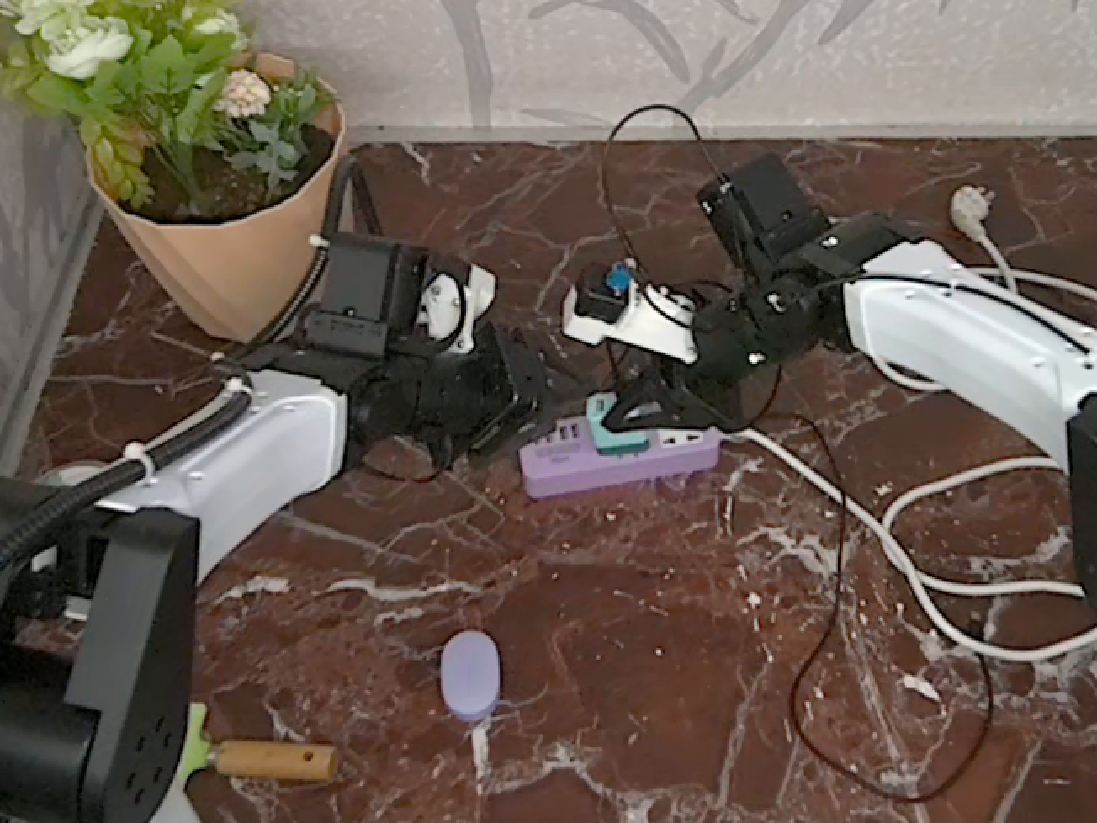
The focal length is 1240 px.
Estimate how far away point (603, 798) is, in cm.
83.5
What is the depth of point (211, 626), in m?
0.913
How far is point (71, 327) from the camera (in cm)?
109.3
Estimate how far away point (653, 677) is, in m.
0.890
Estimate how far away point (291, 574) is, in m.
0.939
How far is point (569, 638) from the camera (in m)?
0.907
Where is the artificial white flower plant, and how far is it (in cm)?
(142, 49), 88.7 cm
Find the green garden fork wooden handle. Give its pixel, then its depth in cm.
(270, 759), 83.2 cm
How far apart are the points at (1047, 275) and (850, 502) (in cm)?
30.2
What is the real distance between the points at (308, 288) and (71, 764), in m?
0.337
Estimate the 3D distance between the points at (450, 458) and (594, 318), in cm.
14.2
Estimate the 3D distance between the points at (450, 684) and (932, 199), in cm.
63.1
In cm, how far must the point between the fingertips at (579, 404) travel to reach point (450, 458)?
10.8
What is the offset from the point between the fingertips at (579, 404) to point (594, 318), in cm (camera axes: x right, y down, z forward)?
1.4, -6.8, -8.4
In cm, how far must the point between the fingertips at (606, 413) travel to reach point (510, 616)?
16.7
